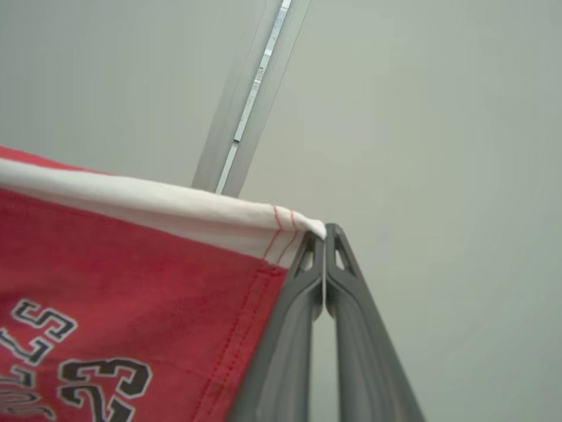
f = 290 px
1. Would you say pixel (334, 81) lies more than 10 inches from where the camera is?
yes
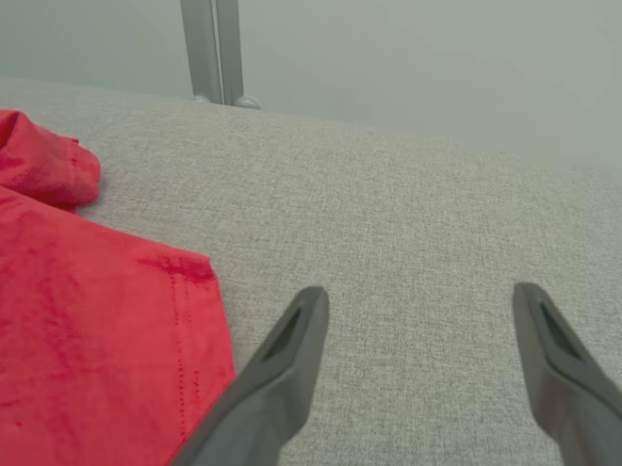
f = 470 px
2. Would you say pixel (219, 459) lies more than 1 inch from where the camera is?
yes
